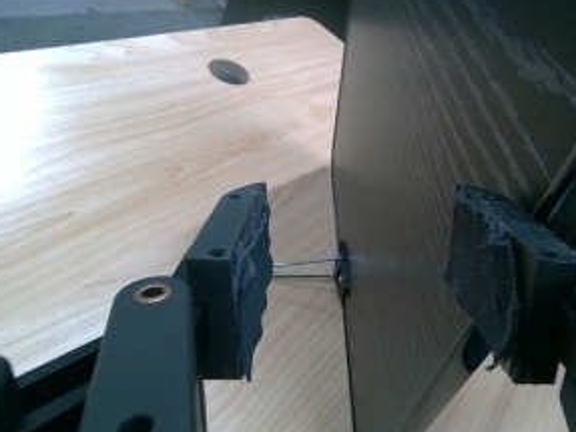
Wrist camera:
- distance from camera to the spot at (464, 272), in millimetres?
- 96 millimetres
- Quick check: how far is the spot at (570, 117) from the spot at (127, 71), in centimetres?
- 44.8 centimetres
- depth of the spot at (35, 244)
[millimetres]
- 298 millimetres
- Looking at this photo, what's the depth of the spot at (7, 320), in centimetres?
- 26.3 centimetres
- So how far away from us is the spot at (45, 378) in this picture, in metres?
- 0.068 metres
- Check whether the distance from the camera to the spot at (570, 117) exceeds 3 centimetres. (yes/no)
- Yes
